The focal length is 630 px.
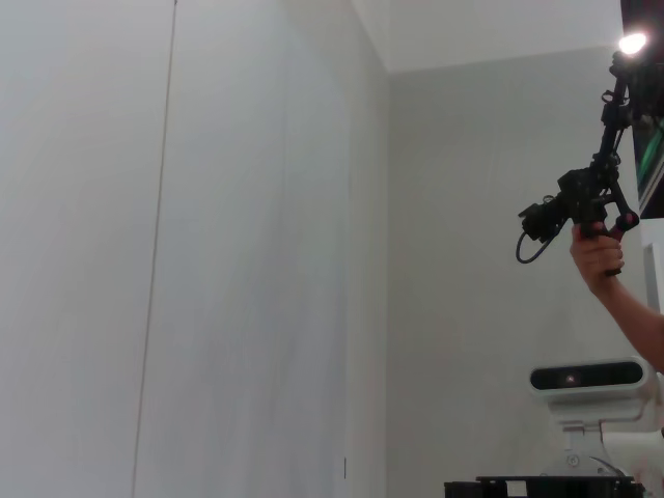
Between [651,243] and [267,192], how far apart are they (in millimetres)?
1111

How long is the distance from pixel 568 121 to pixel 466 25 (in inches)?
16.35

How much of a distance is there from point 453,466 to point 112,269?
1198 millimetres

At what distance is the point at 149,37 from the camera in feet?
2.421

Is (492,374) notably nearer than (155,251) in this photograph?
No

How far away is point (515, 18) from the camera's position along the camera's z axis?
179.9cm

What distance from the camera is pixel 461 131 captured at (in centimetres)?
177.1

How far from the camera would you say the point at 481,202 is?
1710 millimetres

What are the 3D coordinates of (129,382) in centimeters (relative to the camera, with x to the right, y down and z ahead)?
(-20.6, 13.7, 66.9)

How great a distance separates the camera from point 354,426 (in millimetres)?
1385

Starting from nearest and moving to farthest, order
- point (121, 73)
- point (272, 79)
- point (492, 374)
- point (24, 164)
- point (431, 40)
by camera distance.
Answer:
point (24, 164) < point (121, 73) < point (272, 79) < point (492, 374) < point (431, 40)

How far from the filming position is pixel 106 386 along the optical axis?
0.636 meters

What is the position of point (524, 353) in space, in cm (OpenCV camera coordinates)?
(50.1, 25.5, 159.8)

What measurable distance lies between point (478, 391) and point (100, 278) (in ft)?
3.926

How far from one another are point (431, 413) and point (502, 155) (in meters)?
0.716

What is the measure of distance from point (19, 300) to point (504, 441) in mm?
1315

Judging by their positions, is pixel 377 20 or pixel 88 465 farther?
pixel 377 20

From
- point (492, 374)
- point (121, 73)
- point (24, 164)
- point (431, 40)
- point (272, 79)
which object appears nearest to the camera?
point (24, 164)

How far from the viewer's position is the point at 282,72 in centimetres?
110.5

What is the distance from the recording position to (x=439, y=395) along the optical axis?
1635mm

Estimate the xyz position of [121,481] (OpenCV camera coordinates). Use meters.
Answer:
(-0.207, 0.235, 0.650)

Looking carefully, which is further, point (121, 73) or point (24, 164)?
point (121, 73)

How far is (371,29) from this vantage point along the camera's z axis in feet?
5.573
